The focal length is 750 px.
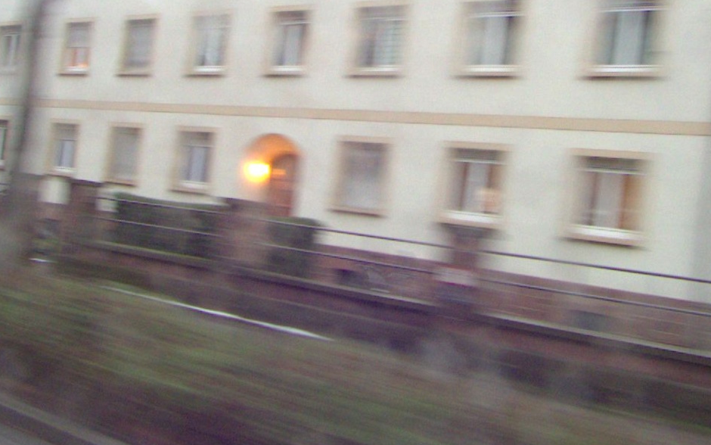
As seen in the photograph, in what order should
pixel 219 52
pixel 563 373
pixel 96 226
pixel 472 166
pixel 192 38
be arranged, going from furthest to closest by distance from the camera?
pixel 219 52
pixel 192 38
pixel 472 166
pixel 96 226
pixel 563 373

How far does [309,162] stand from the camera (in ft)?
57.9

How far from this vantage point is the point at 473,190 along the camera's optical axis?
15527 mm

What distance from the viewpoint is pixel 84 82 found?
2241cm

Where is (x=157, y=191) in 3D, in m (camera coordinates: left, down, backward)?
(5.36, -0.79, -20.35)

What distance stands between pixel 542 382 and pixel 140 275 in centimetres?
657

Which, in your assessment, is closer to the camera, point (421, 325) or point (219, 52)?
point (421, 325)

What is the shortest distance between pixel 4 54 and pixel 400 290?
17.1 m

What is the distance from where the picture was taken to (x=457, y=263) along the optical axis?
8.86 meters

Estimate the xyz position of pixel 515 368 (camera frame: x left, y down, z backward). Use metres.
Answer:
(-1.79, 1.57, -8.31)

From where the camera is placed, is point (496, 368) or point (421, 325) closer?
point (496, 368)

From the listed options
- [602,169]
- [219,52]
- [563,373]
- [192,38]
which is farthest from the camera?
[219,52]

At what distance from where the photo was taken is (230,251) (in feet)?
35.4

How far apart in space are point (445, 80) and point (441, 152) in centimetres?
149

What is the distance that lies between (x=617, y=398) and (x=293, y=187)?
12190mm

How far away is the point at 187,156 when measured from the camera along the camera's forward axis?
794 inches

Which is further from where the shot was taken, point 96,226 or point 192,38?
point 192,38

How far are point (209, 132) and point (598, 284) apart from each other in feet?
34.7

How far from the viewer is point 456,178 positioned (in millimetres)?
15809

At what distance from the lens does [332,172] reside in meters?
17.3

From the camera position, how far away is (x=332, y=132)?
1738cm

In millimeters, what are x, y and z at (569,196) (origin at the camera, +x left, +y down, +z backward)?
(-4112, -490, -14301)

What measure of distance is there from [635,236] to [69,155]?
16688 millimetres
